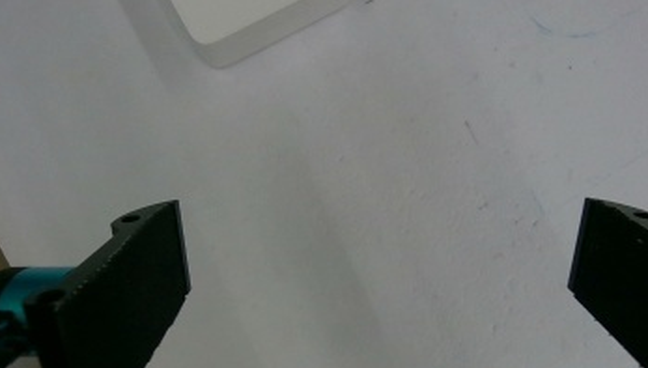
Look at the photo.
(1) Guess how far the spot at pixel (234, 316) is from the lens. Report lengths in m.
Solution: Approximately 0.202 m
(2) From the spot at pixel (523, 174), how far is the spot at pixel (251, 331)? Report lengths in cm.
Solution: Approximately 16.4 cm
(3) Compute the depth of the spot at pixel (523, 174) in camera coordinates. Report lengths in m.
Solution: Approximately 0.215 m
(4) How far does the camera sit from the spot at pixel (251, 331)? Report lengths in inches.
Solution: Approximately 7.9 in
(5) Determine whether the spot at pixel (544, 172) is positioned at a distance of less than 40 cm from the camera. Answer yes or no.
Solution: Yes
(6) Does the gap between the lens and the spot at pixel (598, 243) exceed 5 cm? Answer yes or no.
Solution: Yes
